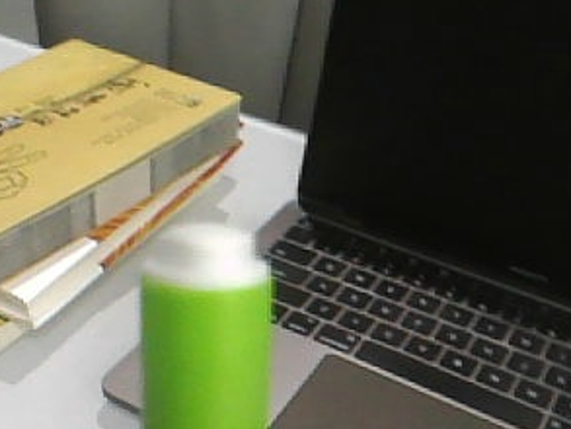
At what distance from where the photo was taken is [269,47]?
3.300 feet

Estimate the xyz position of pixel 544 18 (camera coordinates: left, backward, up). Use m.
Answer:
(-0.131, -0.519, 0.099)

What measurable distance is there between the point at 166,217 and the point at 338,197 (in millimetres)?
108

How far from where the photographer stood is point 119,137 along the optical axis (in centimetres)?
54.1

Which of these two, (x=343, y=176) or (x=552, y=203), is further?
(x=343, y=176)

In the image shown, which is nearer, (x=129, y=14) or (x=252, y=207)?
(x=252, y=207)

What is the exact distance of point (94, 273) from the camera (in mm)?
518

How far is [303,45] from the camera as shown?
100.7cm

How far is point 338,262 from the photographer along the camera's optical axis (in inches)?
22.17

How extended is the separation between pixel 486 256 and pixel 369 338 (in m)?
0.104

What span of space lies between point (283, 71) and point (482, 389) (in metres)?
0.591

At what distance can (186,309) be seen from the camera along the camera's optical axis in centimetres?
9.5

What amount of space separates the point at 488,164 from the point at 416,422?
165 mm

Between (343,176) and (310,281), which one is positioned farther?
(343,176)

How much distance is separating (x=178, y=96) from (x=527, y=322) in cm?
24.3

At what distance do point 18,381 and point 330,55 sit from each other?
0.261 m

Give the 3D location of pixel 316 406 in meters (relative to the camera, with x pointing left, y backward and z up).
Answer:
(-0.015, -0.463, -0.093)

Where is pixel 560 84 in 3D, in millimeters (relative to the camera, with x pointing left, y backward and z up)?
(-142, -526, 66)

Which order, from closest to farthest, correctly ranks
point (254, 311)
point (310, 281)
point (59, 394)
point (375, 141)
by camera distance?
point (254, 311)
point (59, 394)
point (310, 281)
point (375, 141)

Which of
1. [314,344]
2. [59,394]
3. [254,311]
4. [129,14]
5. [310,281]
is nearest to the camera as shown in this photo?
[254,311]

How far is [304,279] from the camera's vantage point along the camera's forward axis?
54.6cm

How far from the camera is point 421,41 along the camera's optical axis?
55.0 centimetres

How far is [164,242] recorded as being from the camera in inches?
3.89
